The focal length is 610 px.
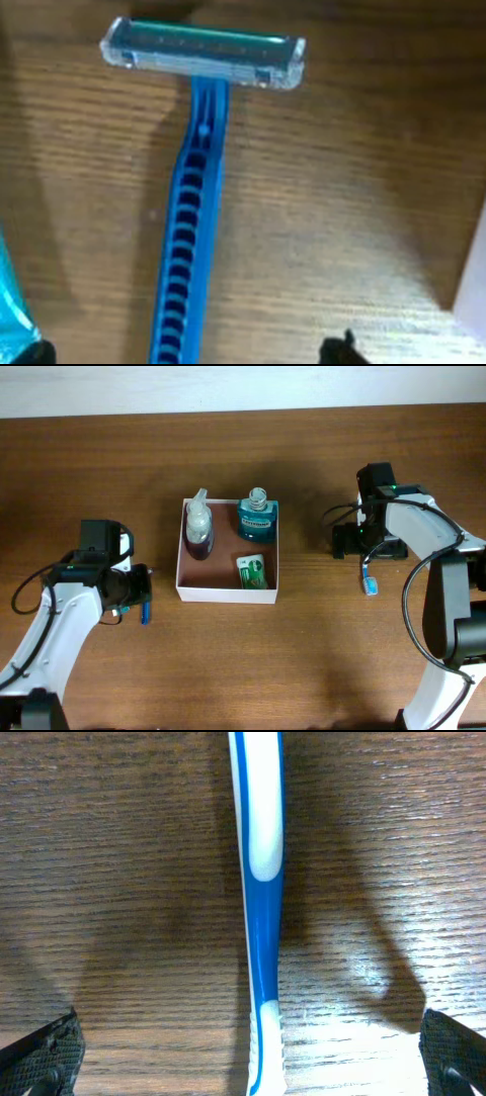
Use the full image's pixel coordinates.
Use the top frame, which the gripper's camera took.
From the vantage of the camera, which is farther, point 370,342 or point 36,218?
point 370,342

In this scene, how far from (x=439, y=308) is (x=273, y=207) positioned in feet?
0.18

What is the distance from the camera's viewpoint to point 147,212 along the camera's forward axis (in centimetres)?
15.1

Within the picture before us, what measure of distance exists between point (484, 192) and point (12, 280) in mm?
122

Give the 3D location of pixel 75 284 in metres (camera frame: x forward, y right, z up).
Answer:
(0.151, -0.042, -0.026)

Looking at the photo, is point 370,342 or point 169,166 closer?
point 169,166

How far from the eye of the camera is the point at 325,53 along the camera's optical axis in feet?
0.50

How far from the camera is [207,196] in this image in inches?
5.66

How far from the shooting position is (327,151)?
0.514ft

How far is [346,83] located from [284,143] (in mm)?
21

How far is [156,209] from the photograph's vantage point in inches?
5.94

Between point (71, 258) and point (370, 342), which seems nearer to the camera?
point (71, 258)

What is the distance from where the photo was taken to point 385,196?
16.2 cm

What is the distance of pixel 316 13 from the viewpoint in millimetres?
149

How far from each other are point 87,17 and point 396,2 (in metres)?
0.08

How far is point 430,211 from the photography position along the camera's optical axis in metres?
0.17

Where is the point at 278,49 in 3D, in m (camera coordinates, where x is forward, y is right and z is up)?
(0.129, 0.007, 0.028)
